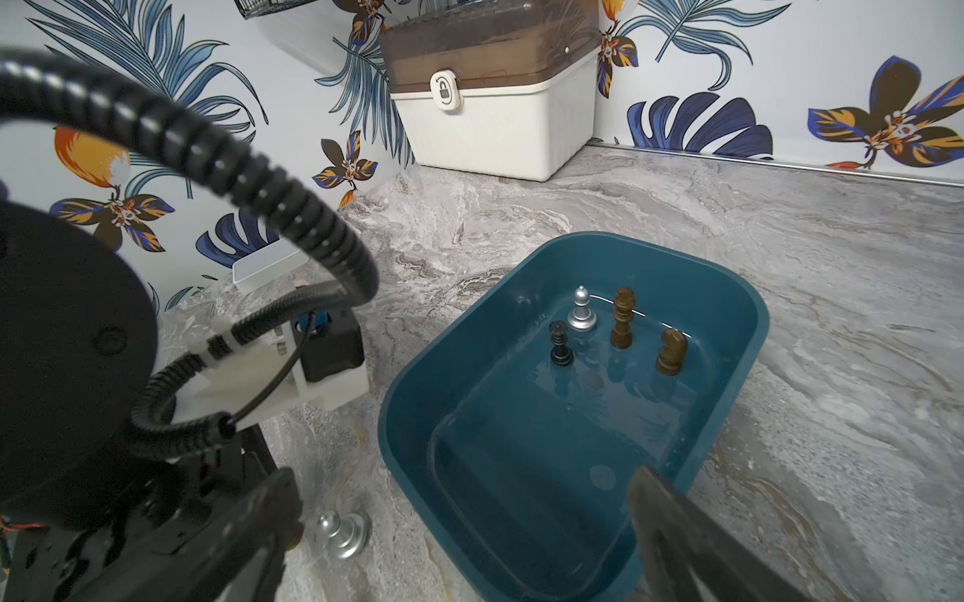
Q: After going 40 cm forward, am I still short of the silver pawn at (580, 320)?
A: no
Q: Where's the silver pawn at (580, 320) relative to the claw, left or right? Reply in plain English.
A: To reach the silver pawn at (580, 320), the hand has to go right.
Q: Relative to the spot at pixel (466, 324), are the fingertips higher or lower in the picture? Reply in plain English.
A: In the picture, the fingertips appear lower than the spot at pixel (466, 324).
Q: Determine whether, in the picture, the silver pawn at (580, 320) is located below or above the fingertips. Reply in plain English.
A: The silver pawn at (580, 320) appears above the fingertips in the picture.
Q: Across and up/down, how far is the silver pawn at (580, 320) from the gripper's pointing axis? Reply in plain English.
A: To line the gripper up with the silver pawn at (580, 320) in its own frame, it should move 10.0 cm to the right and 6.7 cm down.
